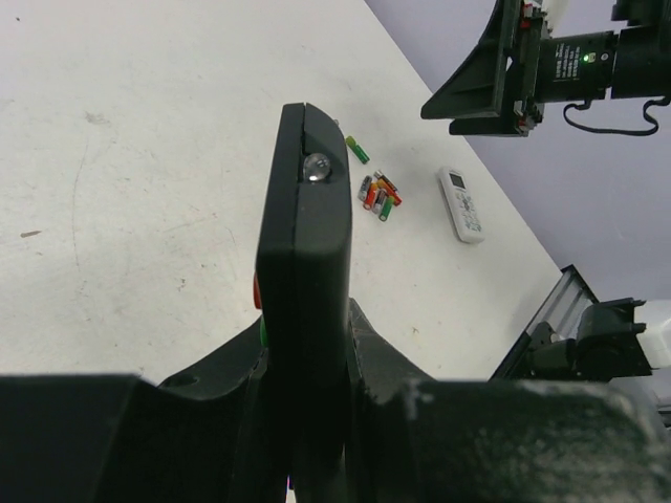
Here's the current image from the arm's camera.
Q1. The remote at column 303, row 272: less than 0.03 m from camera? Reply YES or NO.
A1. NO

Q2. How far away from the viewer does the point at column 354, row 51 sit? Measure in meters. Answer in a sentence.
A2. The point at column 354, row 51 lies at roughly 0.692 m from the camera.

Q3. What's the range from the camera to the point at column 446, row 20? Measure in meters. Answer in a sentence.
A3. Looking through the camera, the point at column 446, row 20 is about 0.762 m away.

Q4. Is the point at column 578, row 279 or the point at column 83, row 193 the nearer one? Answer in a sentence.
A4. Measured from the camera, the closer of the point at column 578, row 279 and the point at column 83, row 193 is the point at column 83, row 193.

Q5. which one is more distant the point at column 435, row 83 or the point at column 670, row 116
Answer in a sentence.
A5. Between the point at column 435, row 83 and the point at column 670, row 116, the greater distance from the camera belongs to the point at column 435, row 83.

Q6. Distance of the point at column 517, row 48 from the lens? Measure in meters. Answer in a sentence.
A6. The camera is separated from the point at column 517, row 48 by 0.365 m.

